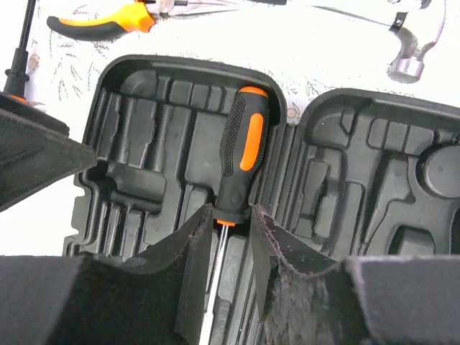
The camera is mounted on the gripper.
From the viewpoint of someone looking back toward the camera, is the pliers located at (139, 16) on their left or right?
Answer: right
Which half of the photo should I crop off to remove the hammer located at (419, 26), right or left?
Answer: right
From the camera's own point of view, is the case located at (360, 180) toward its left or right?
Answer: right
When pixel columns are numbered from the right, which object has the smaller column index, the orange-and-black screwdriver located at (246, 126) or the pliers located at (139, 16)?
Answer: the orange-and-black screwdriver
